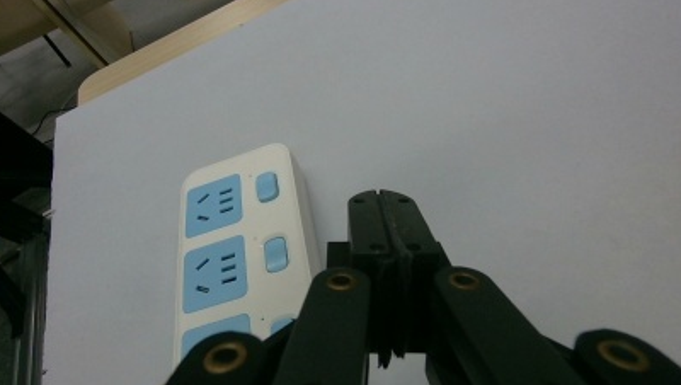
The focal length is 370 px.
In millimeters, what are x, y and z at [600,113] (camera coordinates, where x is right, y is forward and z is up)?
(151, 210, 46)

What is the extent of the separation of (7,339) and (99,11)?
156.7cm

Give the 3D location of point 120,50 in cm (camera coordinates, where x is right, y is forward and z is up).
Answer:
(-109.4, 185.6, 70.7)

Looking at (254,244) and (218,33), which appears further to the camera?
(218,33)

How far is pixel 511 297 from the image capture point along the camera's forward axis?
0.170 meters

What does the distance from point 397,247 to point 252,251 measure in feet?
0.389

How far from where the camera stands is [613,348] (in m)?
0.056

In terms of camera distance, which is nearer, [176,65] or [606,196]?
[606,196]

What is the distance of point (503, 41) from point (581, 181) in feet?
0.407

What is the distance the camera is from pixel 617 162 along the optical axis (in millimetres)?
192

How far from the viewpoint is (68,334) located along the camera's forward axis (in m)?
0.223

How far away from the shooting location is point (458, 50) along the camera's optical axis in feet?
0.877

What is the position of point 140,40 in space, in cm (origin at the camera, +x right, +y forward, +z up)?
(-107.7, 201.3, 82.2)

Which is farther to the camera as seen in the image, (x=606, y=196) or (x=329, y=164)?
(x=329, y=164)

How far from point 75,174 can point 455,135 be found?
296mm

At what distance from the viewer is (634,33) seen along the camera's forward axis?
0.236 metres

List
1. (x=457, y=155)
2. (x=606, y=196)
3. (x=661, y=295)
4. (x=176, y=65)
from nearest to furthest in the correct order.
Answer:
(x=661, y=295), (x=606, y=196), (x=457, y=155), (x=176, y=65)

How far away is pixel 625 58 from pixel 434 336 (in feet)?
0.816

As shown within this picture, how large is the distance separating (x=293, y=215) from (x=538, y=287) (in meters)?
0.123

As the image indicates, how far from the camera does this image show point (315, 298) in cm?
6.6

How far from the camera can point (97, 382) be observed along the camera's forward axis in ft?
0.662

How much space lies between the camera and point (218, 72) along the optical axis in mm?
329

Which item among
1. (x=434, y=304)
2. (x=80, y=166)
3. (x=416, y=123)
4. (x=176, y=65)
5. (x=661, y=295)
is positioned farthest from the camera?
(x=176, y=65)
